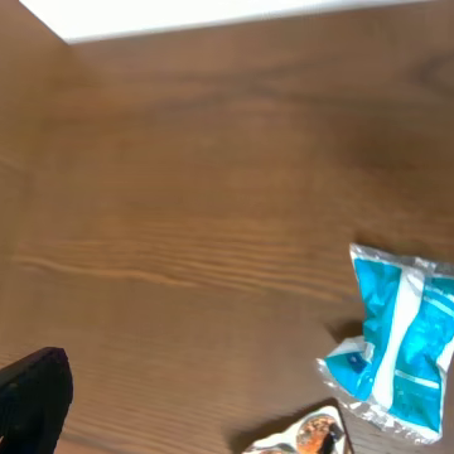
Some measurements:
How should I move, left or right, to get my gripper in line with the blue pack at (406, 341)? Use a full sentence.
With respect to the fingers, the blue pack at (406, 341) is located on the right.
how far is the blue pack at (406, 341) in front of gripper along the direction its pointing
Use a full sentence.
The remaining forward travel before the fingers are even with the blue pack at (406, 341) is 19.1 centimeters.
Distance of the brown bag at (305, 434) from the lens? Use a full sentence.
The picture puts the brown bag at (305, 434) at a depth of 37.6 centimeters.
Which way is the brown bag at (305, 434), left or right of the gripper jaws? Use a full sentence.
To reach the brown bag at (305, 434), the hand has to go right.
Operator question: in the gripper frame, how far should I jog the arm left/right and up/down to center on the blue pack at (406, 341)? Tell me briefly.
It's 11.8 centimeters to the right and 16.0 centimeters down.
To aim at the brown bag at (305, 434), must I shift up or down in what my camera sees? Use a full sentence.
Seen from the hand camera, aiming at the brown bag at (305, 434) calls for a shift down.
